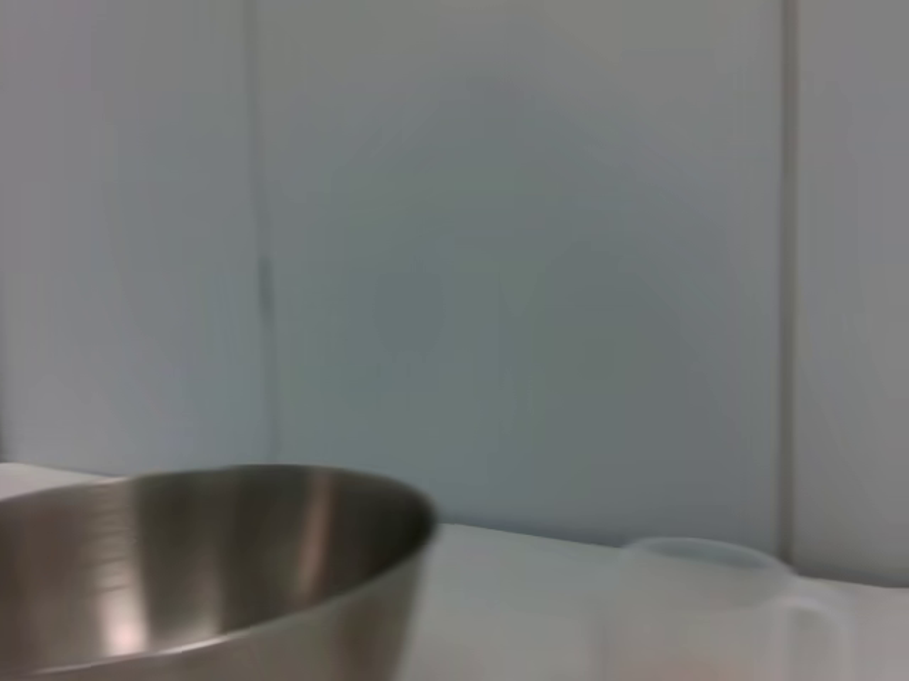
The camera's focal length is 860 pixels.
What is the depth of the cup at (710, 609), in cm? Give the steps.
True size: about 12.1 cm
Edge pixels: (607, 609), (840, 609)
Size in the image = 840 - 607 = 233 px
Depth = focal length * true size / size in the image = 860 * 12.1 / 233 = 44.7 cm
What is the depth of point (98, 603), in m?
0.379
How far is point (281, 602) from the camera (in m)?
0.395
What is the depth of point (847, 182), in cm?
46.4
